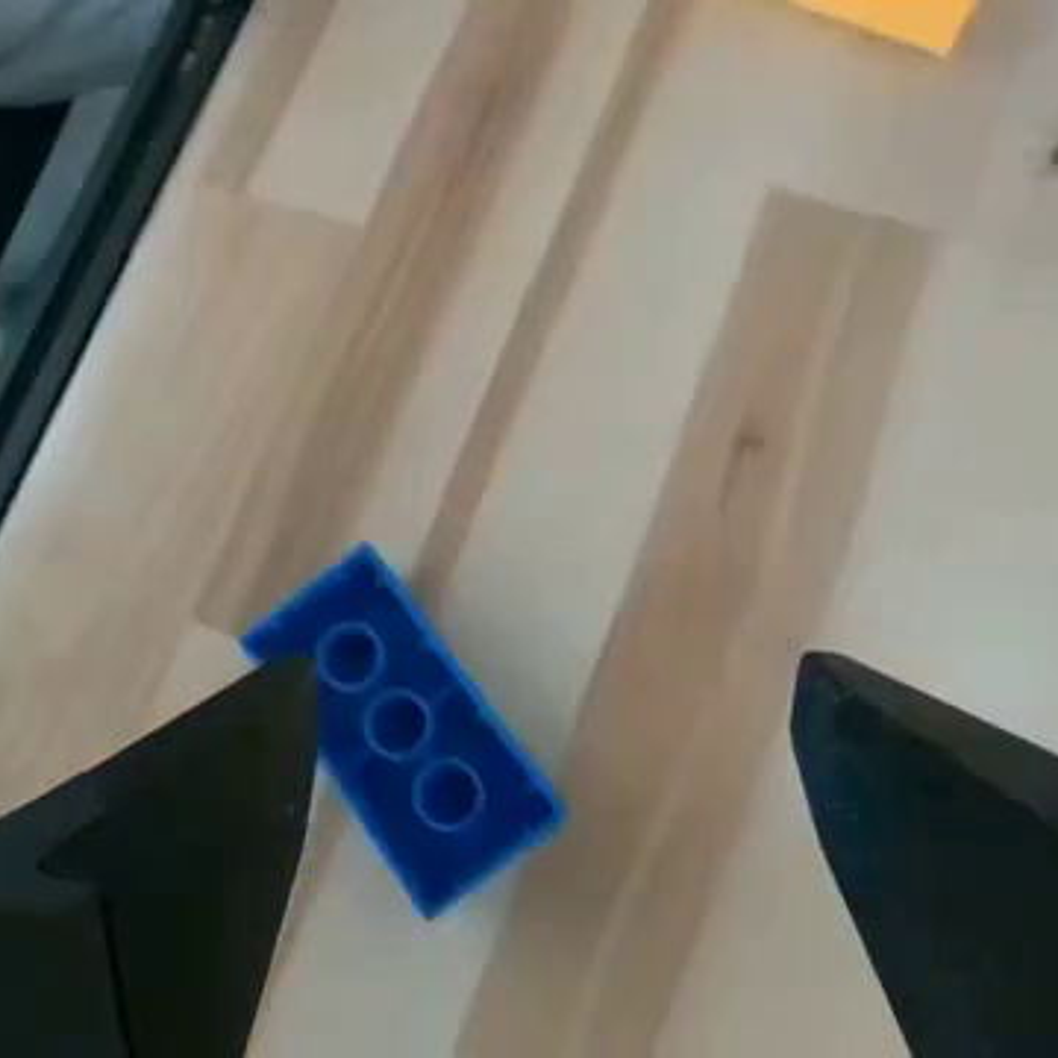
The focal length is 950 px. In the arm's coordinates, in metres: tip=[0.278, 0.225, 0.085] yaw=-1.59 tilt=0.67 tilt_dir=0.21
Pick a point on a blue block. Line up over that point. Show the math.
Blue block: at (448, 792)
Where the gripper would land: (596, 750)
Offset right in the image ≈ -0.025 m
Offset up in the image ≈ -0.009 m
Image right, in the arm's axes = (cos(yaw), sin(yaw)) = (cos(-1.59), sin(-1.59)) = (-0.019, -1.000)
Image up, in the arm's axes = (-sin(yaw), cos(yaw)) = (1.000, -0.019)
Move = offset right × image right + offset up × image up = -0.025 × (-0.019, -1.000) + (-0.009) × (1.000, -0.019) = (-0.009, 0.025) m
Target = tip + move = (0.278, 0.225) + (-0.009, 0.025) = (0.269, 0.250) m
Distance to move = √((-0.009)² + 0.025²) = 0.027 m
Lined up already (within 0.02 m)? 0.027 ≥ 0.02, so no
